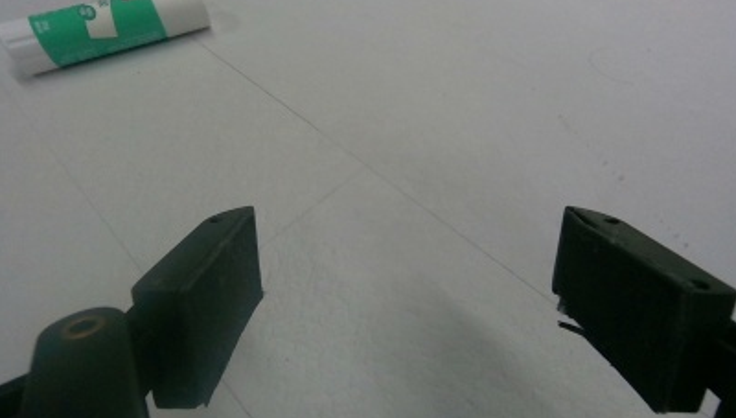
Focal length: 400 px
**Question:** Which is farther away in this picture, point [563, 13] or point [604, 258]?
**Answer:** Point [563, 13].

**Question:** How far off is the glue stick at [105, 28] from whoever took this picture?
**Answer:** 207 millimeters.

**Question:** Depth-wise, which is further back, point [391, 24] or point [525, 196]?
**Answer:** Point [391, 24].

**Question:** What's nearer the camera in this picture, point [595, 216] or point [13, 312]?
**Answer:** Point [595, 216].

